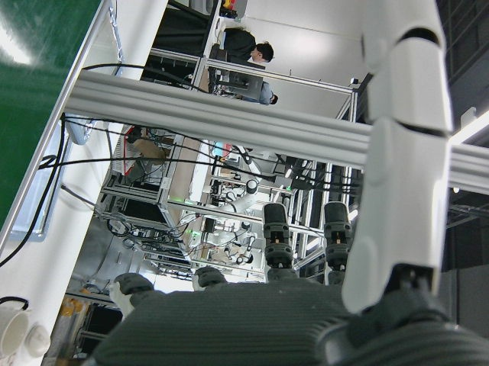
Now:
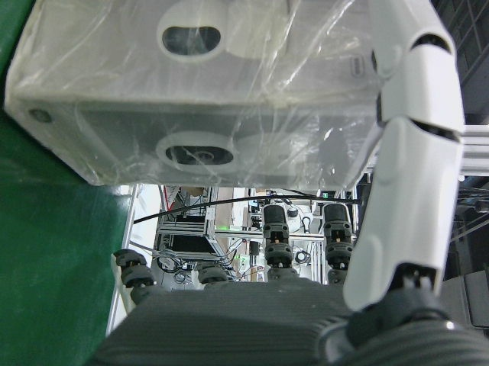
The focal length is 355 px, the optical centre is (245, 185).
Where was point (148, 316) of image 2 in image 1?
on the gripper
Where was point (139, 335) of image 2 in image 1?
on the gripper
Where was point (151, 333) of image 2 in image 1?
on the gripper
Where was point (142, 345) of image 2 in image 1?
on the gripper
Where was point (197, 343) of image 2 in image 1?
on the gripper
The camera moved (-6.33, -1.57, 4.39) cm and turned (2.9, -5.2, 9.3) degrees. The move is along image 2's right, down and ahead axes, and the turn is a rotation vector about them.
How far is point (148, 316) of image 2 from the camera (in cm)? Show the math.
Same point in image 1: it moves with the camera, so can't triangulate
Depth by eye ≈ 9.7 cm
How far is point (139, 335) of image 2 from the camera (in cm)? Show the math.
Same point in image 1: it moves with the camera, so can't triangulate
Depth by eye ≈ 8.9 cm
